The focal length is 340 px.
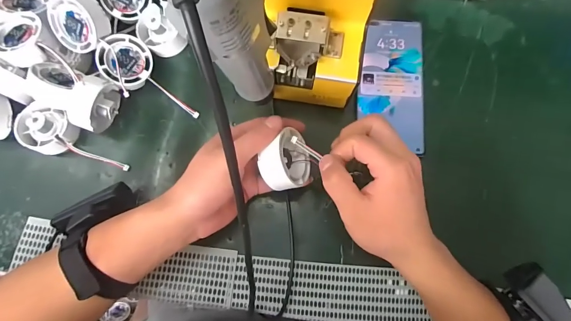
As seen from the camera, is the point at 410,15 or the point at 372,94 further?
the point at 410,15

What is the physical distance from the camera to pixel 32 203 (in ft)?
1.20

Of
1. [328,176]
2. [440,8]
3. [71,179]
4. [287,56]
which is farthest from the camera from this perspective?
[440,8]

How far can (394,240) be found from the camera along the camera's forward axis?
27.1 centimetres

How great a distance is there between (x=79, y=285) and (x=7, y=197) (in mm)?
168

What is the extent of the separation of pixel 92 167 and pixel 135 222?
13.5 cm

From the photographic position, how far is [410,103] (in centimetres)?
37.5

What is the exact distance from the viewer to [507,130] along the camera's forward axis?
38.3 centimetres

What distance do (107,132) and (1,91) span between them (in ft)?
0.34

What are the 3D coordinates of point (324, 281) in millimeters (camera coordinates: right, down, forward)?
(41, 126, 356)

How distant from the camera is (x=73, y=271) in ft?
0.92

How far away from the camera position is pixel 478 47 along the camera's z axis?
39.9cm

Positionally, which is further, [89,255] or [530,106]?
[530,106]

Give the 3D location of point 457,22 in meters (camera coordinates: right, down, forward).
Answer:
(0.203, -0.163, 0.401)

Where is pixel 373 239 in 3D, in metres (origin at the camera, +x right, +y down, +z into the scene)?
(0.070, 0.063, 0.273)

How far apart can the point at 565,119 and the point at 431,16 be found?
19.2cm

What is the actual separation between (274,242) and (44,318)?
0.21 metres

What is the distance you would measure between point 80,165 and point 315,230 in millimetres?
267

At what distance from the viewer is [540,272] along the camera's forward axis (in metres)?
0.27

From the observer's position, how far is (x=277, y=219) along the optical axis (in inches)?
14.31

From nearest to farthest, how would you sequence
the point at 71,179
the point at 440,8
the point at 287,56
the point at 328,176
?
the point at 328,176 → the point at 287,56 → the point at 71,179 → the point at 440,8

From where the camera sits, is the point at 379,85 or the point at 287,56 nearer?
the point at 287,56

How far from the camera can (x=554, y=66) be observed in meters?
0.40
